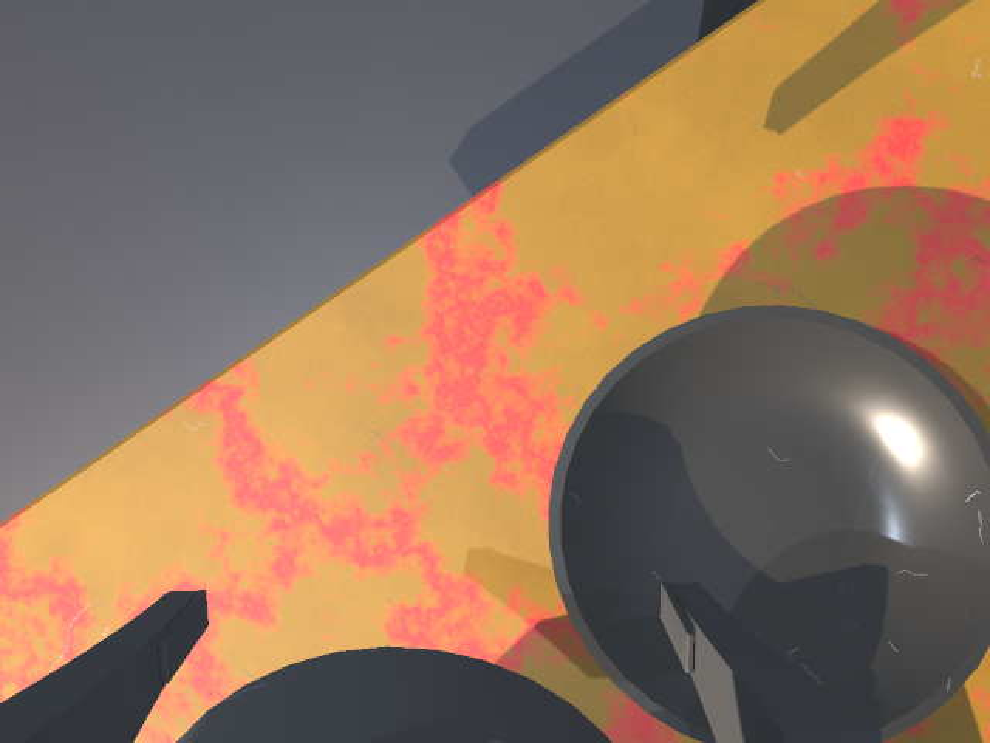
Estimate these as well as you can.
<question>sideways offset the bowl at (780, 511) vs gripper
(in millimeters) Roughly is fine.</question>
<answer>85 right</answer>
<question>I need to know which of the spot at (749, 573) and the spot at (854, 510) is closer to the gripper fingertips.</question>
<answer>spot at (749, 573)</answer>
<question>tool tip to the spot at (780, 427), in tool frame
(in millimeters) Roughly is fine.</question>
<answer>86 right; 19 up; 60 forward</answer>
